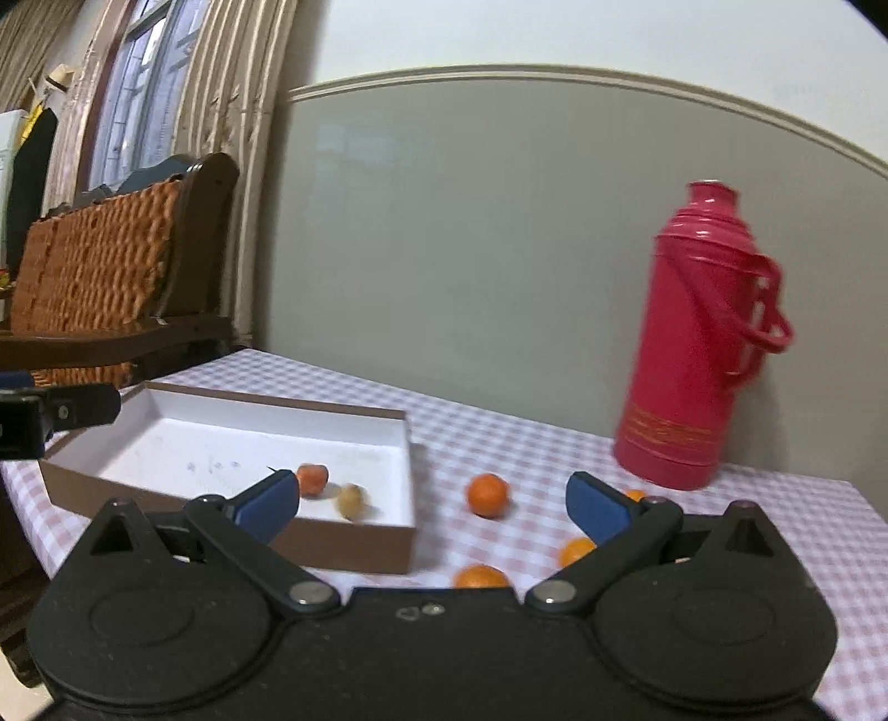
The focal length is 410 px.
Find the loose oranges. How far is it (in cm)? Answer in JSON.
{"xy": [487, 495], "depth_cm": 34.8}
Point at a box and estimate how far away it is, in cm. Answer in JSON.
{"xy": [356, 547], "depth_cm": 26.0}
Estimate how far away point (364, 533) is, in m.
0.26
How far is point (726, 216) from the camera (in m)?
0.36
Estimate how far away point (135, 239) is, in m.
0.67
